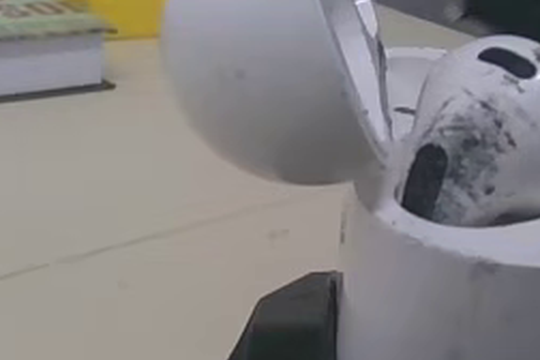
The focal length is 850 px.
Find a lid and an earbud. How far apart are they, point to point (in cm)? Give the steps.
Lid: pixel (275, 58), depth ≈ 5.9 cm
Earbud: pixel (498, 153), depth ≈ 6.3 cm
Gap across the image ≈ 1.7 cm
Depth gap = 6.3 - 5.9 = 0.4 cm
Total distance = sqrt(gap across the image^2 + depth gap^2) = sqrt(1.7^2 + 0.4^2) = 1.7 cm
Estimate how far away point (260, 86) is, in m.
0.060
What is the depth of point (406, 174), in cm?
6.4
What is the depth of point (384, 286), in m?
0.065
